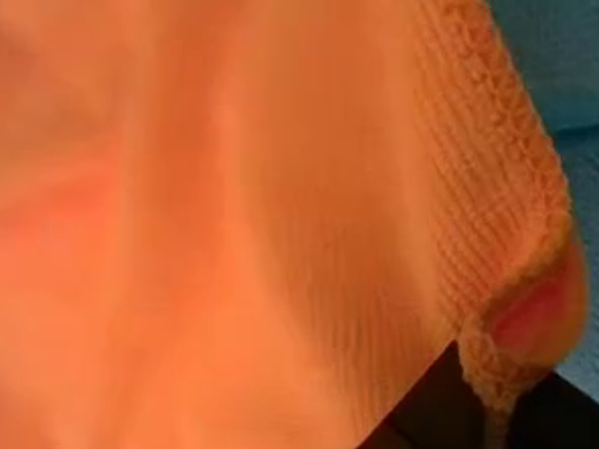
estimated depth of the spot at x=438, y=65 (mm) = 111
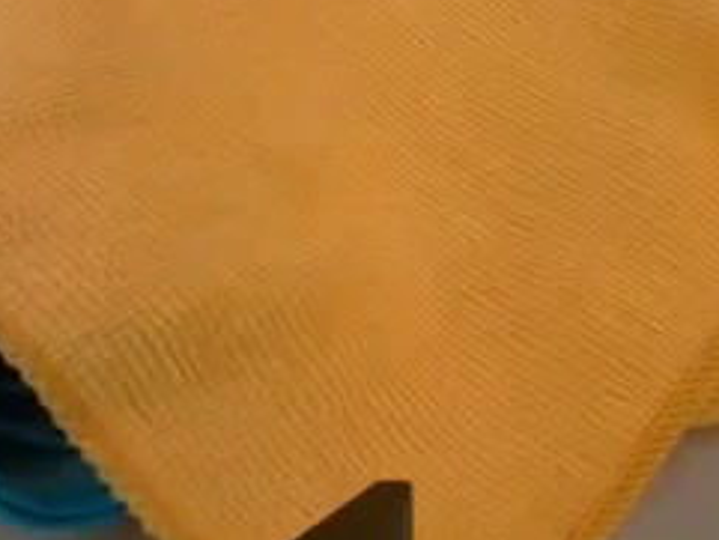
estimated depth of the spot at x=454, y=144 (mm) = 189
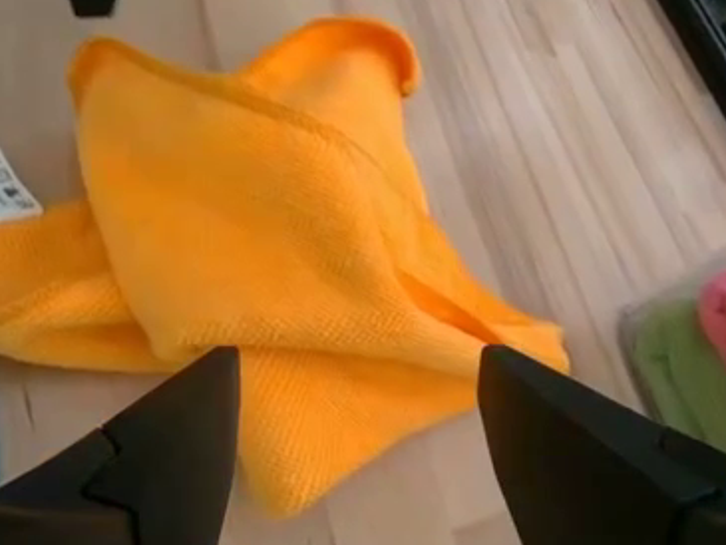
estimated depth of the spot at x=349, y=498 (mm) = 218
